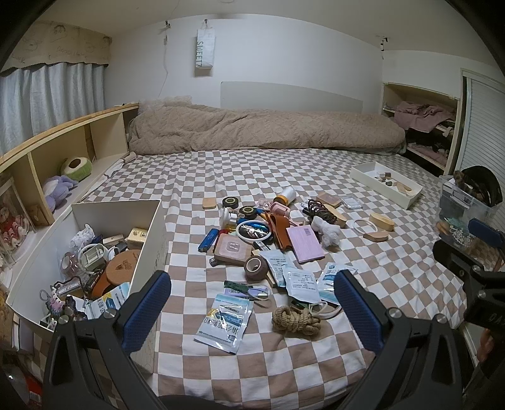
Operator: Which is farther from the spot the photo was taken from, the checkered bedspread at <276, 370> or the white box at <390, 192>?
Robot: the white box
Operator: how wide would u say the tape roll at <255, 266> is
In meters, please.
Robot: around 0.044 meters
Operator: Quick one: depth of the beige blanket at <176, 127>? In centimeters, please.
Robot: around 93.5 centimeters
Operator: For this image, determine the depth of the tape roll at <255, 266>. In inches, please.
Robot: around 14.2 inches
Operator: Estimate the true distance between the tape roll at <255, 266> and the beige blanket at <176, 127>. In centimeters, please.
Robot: around 92.2 centimeters
